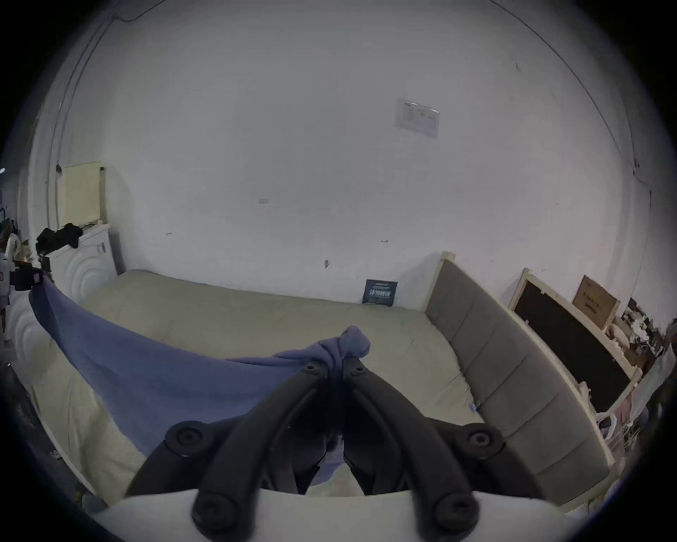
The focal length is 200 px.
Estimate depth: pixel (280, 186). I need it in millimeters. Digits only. 856
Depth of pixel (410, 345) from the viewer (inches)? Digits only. 30
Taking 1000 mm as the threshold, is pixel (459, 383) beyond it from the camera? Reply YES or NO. NO
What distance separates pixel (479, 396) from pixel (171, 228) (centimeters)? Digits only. 166
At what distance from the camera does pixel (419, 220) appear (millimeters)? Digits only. 938
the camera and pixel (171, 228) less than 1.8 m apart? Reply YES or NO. YES
